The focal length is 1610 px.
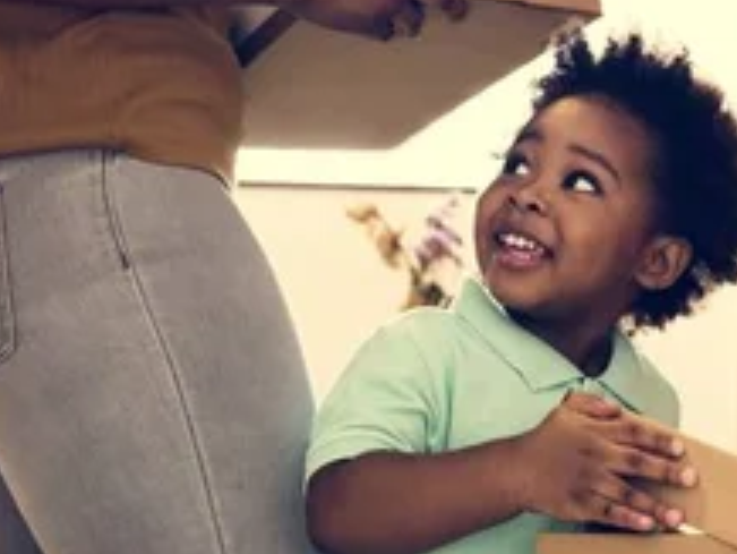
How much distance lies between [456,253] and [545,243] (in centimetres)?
120

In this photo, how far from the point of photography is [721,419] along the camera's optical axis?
8.30 feet

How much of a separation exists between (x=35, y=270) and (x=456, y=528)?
1.08ft

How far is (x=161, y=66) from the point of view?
1018 millimetres

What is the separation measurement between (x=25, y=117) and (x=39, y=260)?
0.28ft

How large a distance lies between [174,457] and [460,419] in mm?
313

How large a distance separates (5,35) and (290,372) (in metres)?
0.27

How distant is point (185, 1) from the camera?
0.99 metres

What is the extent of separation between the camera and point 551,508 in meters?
1.07

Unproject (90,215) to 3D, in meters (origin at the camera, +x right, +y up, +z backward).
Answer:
(-0.16, 0.04, -0.98)

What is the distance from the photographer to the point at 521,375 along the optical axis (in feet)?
4.11

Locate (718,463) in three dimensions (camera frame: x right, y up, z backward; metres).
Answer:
(0.22, -0.12, -1.01)

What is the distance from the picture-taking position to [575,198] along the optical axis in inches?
53.9

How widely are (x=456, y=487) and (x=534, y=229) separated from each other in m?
0.31

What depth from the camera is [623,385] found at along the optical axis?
53.1 inches

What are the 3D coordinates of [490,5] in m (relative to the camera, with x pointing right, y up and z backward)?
(0.09, 0.19, -1.13)

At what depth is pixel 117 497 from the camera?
98cm

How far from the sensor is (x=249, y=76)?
1.20 m
